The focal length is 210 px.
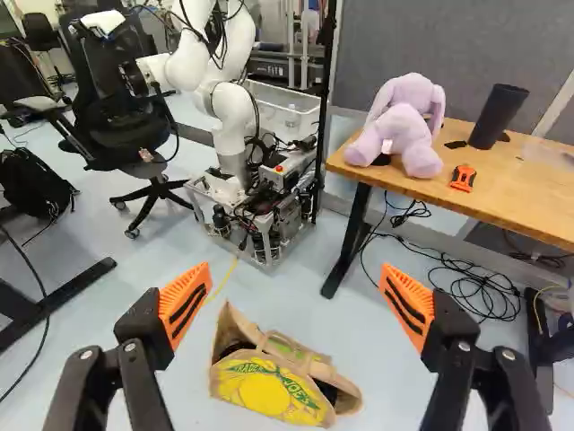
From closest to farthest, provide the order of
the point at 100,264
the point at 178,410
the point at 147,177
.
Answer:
1. the point at 178,410
2. the point at 100,264
3. the point at 147,177

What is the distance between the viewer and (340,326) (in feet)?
3.13

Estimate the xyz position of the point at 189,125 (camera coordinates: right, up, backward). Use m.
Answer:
(-1.283, 1.202, -2.596)

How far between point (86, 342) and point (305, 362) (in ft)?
3.15

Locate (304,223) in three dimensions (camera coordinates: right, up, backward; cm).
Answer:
(5.5, 0.6, -127.8)

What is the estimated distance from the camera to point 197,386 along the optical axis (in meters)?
0.79

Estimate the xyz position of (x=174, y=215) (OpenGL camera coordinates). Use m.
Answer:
(-0.821, 0.056, -1.455)

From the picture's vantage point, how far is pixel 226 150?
30.49 inches

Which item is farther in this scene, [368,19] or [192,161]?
[192,161]

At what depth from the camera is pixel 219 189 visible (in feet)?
2.82

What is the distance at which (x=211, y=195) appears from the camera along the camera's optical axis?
931 millimetres

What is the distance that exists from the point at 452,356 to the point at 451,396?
0.068 ft

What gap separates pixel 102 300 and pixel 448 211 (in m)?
1.78

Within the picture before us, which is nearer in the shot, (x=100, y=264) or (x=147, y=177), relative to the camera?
(x=100, y=264)

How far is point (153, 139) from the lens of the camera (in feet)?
3.48

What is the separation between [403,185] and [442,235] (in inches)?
34.91

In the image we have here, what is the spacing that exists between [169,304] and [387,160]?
0.60 metres

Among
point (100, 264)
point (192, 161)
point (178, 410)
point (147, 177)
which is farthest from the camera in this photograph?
point (192, 161)

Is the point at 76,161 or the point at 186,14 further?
the point at 76,161

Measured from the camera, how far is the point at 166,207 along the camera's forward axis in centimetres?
150.9

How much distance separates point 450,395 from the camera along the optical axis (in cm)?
8.4

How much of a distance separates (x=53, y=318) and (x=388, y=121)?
61.67 inches

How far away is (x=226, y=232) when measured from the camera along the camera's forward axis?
1227 millimetres
